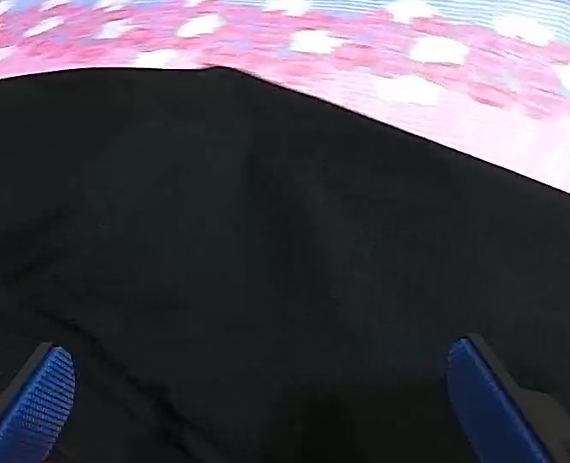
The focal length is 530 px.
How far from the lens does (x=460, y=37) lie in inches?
13.69

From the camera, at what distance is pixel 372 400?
0.561ft

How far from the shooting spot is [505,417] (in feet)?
0.29

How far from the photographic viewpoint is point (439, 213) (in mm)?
217

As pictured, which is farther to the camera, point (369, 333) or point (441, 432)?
point (369, 333)

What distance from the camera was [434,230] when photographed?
213 mm

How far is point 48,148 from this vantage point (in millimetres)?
282

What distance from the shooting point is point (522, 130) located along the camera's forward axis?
27.3 centimetres

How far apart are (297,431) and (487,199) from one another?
12.6 centimetres

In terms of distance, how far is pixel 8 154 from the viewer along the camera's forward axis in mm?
286

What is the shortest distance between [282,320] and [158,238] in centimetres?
7.2

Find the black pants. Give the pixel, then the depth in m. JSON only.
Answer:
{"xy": [302, 257], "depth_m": 0.215}

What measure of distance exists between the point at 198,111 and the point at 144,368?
0.14 metres

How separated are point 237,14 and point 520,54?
231mm

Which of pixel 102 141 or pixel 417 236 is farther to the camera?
pixel 102 141

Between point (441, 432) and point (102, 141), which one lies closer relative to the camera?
point (441, 432)

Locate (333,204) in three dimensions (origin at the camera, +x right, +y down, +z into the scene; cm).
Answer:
(2.1, -1.2, 22.8)

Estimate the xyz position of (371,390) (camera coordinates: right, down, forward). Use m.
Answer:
(0.030, 0.055, 0.173)
